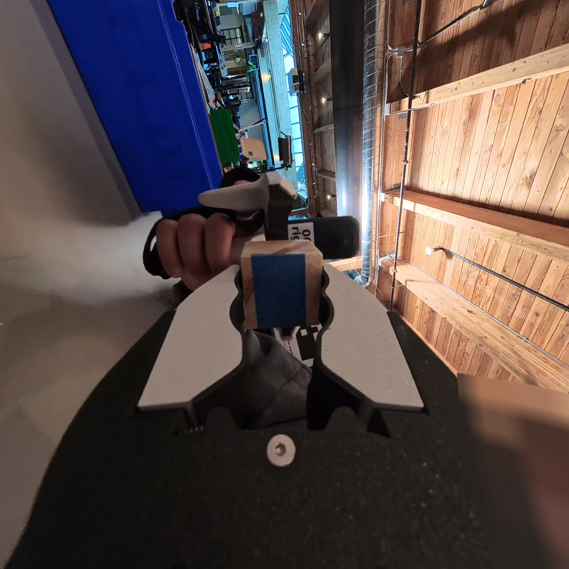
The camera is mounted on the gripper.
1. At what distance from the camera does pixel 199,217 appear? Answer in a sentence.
The distance between the camera and pixel 199,217 comes out to 208 mm.
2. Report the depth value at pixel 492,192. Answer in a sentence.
Looking through the camera, pixel 492,192 is about 2645 mm away.
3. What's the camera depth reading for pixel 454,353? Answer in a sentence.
Pixel 454,353 has a depth from the camera of 3687 mm.
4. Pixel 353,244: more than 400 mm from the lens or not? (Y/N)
N
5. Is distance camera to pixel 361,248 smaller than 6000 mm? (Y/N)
Y
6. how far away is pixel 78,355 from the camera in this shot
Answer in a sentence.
Pixel 78,355 appears at a camera distance of 178 mm.
